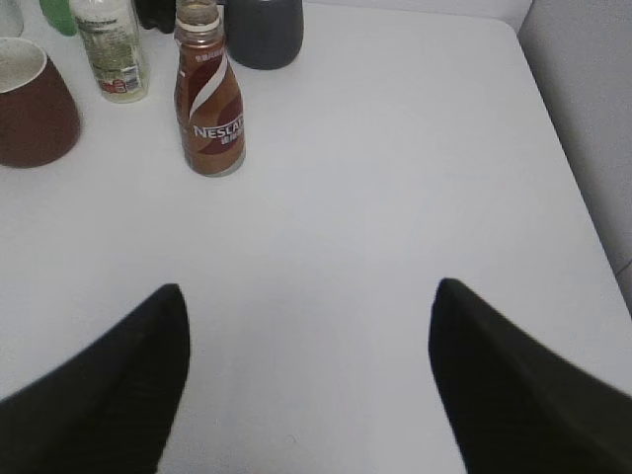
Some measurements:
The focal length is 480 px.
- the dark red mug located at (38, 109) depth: 39.4 centimetres
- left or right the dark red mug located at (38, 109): left
